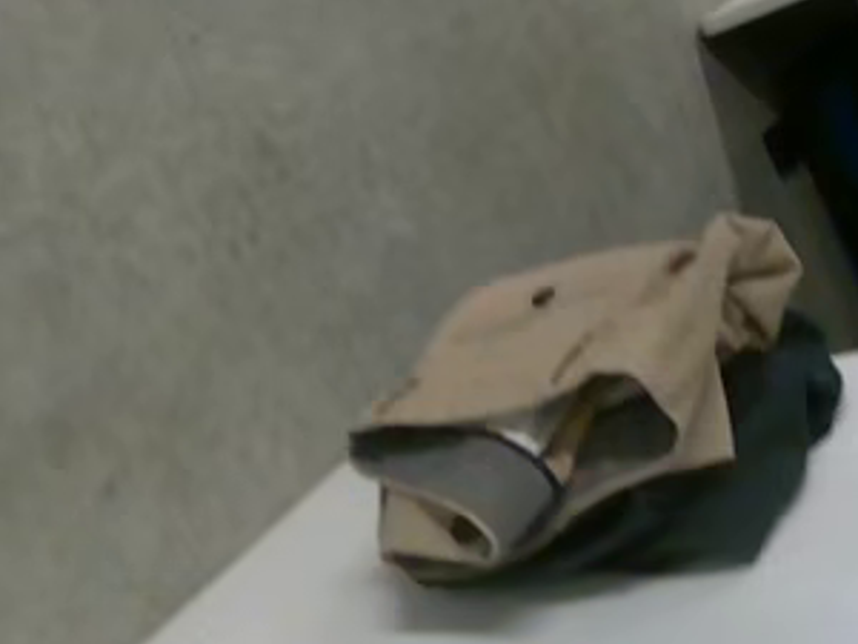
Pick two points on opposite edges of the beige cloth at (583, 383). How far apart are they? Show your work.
Actual size: about 25.7 cm
Edge pixels: (379, 478), (792, 287)
Size in pixels = sqrt((792 - 379)^2 + (478 - 287)^2) = 455 px
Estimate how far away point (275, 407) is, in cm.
94.1
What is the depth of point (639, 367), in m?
0.510
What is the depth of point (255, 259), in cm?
96.2
